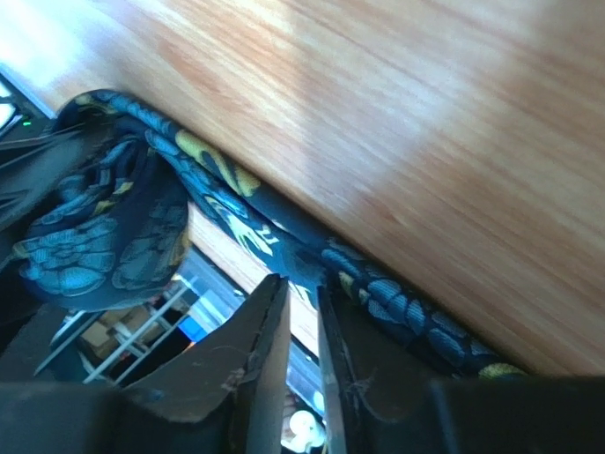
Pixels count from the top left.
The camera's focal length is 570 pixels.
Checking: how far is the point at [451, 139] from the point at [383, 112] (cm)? 1.0
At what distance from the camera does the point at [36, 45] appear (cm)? 26.0
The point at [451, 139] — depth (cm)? 6.2
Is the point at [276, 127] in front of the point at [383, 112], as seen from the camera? No.
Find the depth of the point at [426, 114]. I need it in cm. 6.2
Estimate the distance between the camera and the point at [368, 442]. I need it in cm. 6.8
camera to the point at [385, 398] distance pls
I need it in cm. 7.1
